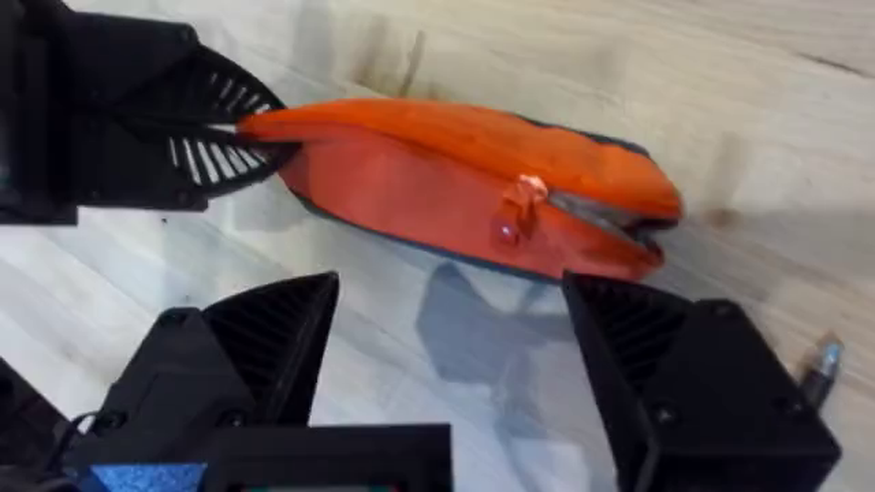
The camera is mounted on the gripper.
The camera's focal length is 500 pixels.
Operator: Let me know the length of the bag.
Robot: 7.8 in.
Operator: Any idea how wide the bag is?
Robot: 2.9 in.
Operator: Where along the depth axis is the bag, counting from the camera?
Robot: 8.9 in.
